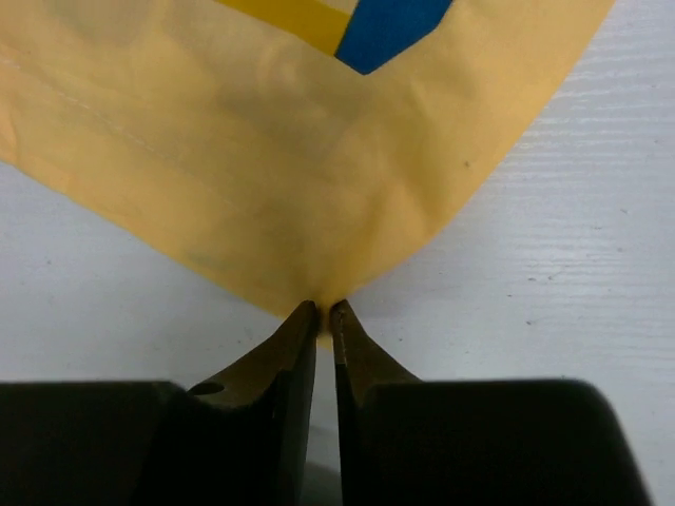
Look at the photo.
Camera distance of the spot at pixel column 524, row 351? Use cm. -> approximately 14.9 centimetres
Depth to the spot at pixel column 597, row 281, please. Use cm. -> approximately 13.4 centimetres
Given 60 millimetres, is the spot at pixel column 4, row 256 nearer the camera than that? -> no
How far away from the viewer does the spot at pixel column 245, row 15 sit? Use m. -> approximately 0.113 metres
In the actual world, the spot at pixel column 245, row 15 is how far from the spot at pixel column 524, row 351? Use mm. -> approximately 141 millimetres
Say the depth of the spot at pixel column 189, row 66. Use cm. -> approximately 12.0 centimetres
